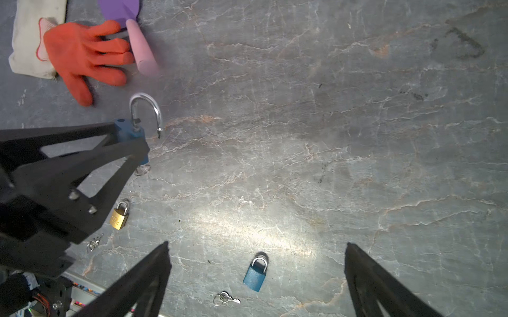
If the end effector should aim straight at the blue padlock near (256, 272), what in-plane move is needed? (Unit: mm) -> right 2 millimeters, then down 152 millimeters
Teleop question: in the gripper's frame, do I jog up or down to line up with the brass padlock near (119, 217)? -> down
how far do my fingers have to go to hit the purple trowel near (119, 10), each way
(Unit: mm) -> left 225 millimeters, then up 153 millimeters, then forward 304 millimeters
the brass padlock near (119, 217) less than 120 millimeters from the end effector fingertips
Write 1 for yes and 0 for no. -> 0
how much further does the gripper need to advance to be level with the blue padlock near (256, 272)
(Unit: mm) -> approximately 82 millimeters
